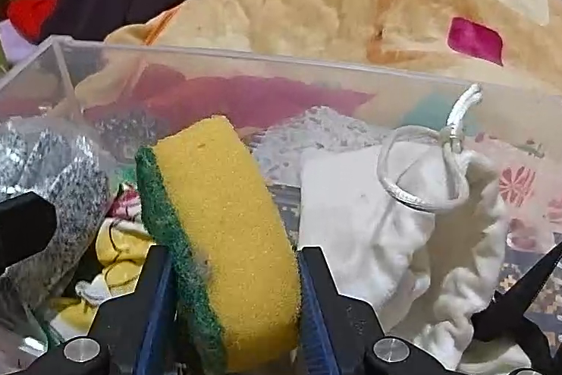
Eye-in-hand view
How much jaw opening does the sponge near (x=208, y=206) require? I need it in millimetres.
I'd estimate 28 mm.
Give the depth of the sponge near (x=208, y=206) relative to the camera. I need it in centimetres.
The sponge near (x=208, y=206) sits about 11.7 cm away.
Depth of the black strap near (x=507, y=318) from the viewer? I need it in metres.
0.123 m, roughly.
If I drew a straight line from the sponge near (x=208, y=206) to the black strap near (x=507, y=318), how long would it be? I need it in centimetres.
Somewhere around 10.1 cm.
